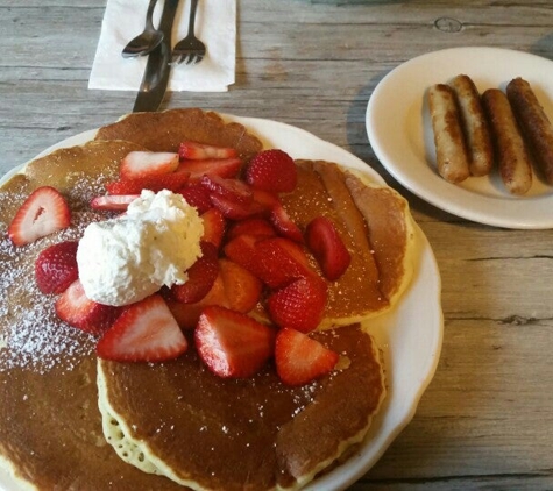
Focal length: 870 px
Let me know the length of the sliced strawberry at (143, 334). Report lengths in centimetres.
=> 4.7
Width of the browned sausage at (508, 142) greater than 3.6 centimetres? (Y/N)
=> N
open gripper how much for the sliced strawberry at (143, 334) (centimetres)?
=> 3.3
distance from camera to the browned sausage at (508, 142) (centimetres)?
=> 60.9
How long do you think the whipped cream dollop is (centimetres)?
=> 7.7
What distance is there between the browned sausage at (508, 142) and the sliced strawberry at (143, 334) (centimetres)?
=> 29.4
